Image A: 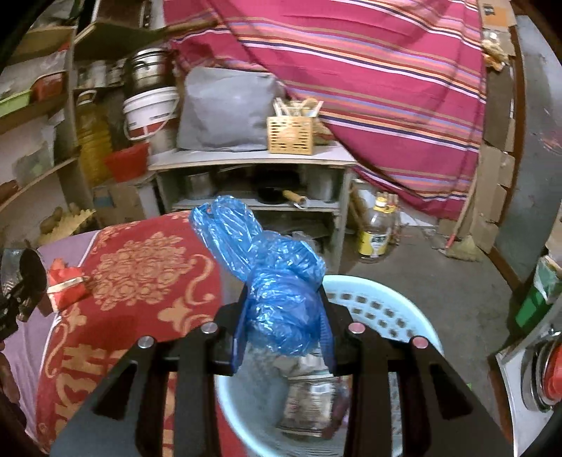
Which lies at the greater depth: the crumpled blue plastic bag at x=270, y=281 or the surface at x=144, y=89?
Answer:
The surface at x=144, y=89.
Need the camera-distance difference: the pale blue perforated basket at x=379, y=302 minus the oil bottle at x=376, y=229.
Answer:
-70.3 centimeters.
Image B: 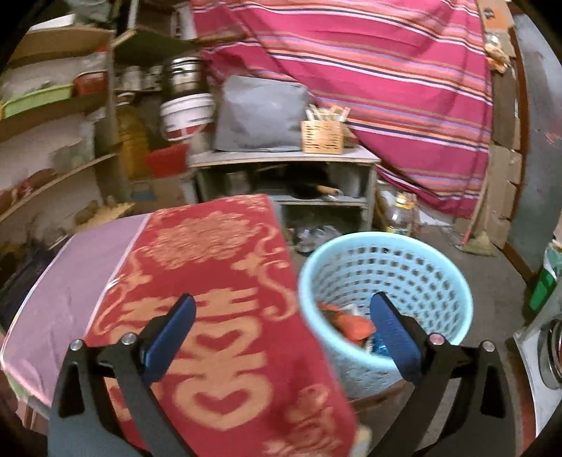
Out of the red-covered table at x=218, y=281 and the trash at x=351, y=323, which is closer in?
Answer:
The red-covered table.
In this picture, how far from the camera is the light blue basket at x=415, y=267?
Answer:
33.0 centimeters.
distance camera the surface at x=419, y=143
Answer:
95.0 centimeters.
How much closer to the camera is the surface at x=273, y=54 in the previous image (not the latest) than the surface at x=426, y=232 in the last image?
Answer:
51.0 centimeters.
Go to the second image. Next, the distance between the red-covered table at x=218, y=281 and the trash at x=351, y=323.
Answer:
24.3 centimeters.
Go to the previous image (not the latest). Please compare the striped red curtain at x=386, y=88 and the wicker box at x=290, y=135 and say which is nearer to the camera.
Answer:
The wicker box.
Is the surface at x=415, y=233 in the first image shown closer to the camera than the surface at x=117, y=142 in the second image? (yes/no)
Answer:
No.
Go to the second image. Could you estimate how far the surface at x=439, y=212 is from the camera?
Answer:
121.6 centimeters.
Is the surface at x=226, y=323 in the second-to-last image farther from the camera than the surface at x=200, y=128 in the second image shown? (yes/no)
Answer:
No.
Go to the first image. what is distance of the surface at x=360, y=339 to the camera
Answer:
6.8 centimeters.
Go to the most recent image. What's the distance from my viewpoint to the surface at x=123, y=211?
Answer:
77.4 centimeters.
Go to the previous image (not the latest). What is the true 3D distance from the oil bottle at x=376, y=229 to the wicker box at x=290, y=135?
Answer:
60.5 centimeters.
